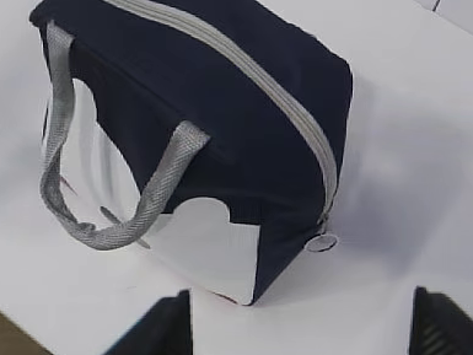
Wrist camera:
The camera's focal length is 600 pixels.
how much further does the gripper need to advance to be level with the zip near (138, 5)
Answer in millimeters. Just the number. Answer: 322
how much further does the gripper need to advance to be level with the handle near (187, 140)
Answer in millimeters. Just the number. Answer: 234
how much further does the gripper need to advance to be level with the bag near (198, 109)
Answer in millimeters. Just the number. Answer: 244
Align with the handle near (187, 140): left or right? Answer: left
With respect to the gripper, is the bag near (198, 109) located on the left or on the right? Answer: left
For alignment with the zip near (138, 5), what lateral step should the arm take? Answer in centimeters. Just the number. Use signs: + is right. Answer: -10.1
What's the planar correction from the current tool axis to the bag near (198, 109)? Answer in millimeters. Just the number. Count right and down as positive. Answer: [-55, 22]
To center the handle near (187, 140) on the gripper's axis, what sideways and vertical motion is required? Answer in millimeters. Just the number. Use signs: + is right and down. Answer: [-61, 38]
